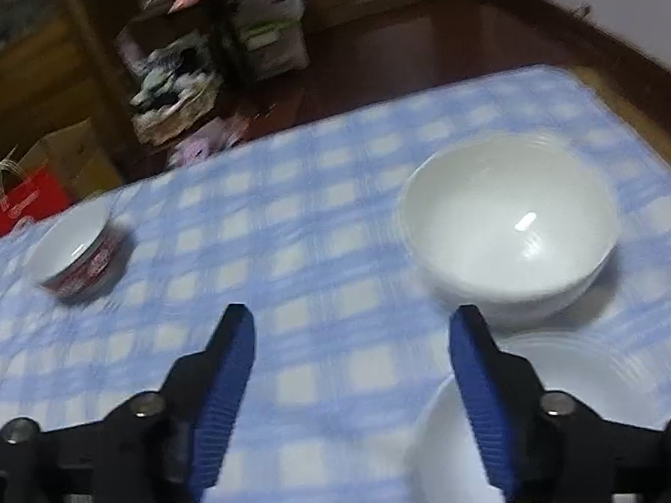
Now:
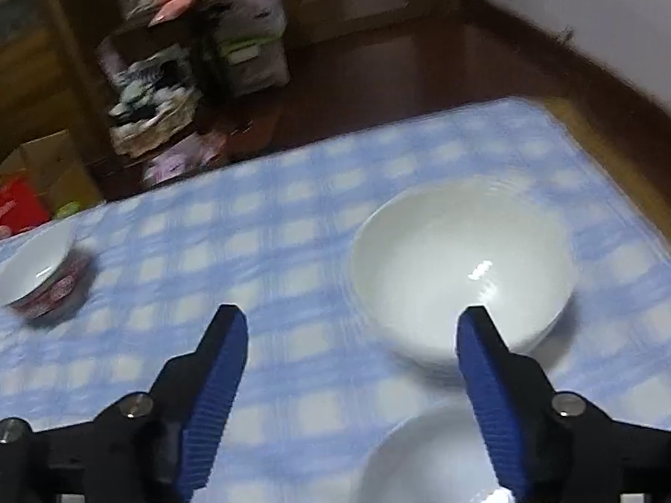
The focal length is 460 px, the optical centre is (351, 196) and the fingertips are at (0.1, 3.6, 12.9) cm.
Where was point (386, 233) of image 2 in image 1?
[432, 187]
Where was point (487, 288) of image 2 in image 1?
[532, 240]
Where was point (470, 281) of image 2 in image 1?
[516, 232]
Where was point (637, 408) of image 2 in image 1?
out of view
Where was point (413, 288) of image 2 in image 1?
[463, 240]
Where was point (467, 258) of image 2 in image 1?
[513, 210]
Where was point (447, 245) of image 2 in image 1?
[493, 197]
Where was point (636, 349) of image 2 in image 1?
out of view
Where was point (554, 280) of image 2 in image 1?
[597, 231]
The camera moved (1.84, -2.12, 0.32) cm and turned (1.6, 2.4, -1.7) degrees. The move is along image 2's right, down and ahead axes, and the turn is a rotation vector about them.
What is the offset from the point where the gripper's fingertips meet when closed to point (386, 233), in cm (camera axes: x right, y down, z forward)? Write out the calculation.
Match in image 1: (432, 187)
Lens distortion: small
Without the rotation = (432, 187) rotated by (-1.6, -2.4, 1.7) degrees = (412, 202)
Parallax in y = 202 - 233 = -31 px
Pixels from centre = 202 - 196 = 6 px
Depth = (focal length * move down - pixels from centre * move ahead) / parallax = (460 * (-2.12) - 6 * 0.32) / (-31) = (-975.2 - 1.92) / (-31) = -977.12 / (-31) = 31.5 cm
Right of the camera = (x - centre x) * depth / focal length = (386 - 351) * 31.5 / 460 = 2.4 cm
Down from the camera = (y - centre y) * depth / focal length = (233 - 196) * 31.5 / 460 = 2.5 cm
From the fingertips = (right, down, depth) - fingertips = (2.4, 2.5, 31.5) - (0.1, 3.6, 12.9) = (2.3, -1.1, 18.6) cm
Would the fingertips close on that exact spot? no
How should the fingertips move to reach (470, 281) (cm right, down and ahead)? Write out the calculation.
Match in image 1: (516, 232)
Lens distortion: small
Without the rotation = (516, 232) rotated by (-1.6, -2.4, 1.7) degrees = (494, 249)
Parallax in y = 249 - 281 = -32 px
Pixels from centre = 249 - 196 = 53 px
Depth = (focal length * move down - pixels from centre * move ahead) / parallax = (460 * (-2.12) - 53 * 0.32) / (-32) = (-975.2 - 16.96) / (-32) = -992.16 / (-32) = 31.0 cm
Right of the camera ~ 8.3 cm
Down from the camera ~ 5.9 cm
From the fingertips = (right, down, depth) - fingertips = (8.3, 5.9, 31.0) - (0.1, 3.6, 12.9) = (8.2, 2.3, 18.1) cm
Would the fingertips close on that exact spot? no
